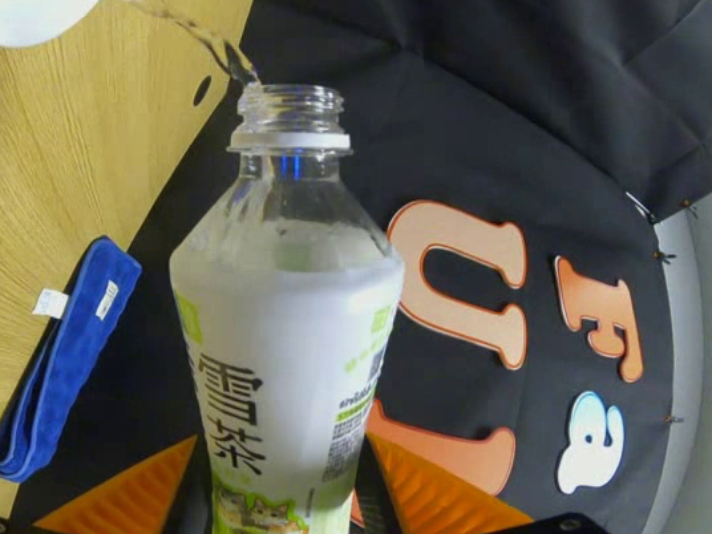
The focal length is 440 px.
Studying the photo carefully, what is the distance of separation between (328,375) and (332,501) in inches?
2.54

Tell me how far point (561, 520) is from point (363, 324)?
0.249 feet

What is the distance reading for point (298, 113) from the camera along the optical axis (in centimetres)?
9.0

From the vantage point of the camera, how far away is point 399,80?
2.551 feet

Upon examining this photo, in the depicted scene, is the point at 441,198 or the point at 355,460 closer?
the point at 355,460

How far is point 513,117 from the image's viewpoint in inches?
33.17

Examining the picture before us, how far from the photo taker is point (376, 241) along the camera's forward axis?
0.318 feet

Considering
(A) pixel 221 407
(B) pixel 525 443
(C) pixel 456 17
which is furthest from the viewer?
(C) pixel 456 17

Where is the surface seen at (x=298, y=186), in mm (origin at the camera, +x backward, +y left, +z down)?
(-94, 13, -21)

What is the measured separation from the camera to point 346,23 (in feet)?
2.528

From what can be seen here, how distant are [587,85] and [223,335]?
1.044 m

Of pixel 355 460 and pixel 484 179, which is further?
pixel 484 179

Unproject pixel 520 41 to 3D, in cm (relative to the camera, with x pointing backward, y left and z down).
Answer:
(-76.8, -39.0, -54.7)

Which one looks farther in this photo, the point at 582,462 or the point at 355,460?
the point at 582,462

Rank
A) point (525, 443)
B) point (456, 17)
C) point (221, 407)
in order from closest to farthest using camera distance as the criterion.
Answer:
point (221, 407), point (525, 443), point (456, 17)

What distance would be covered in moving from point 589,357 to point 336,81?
0.783 meters

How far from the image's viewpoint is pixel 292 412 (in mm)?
92

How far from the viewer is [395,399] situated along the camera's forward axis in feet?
1.694

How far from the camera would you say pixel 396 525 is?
3.45 inches

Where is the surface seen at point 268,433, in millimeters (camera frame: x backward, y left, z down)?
(-95, 20, 47)

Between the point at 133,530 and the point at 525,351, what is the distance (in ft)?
2.180

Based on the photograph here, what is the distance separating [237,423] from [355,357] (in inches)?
1.39

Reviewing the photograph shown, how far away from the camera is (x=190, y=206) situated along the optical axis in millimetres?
557
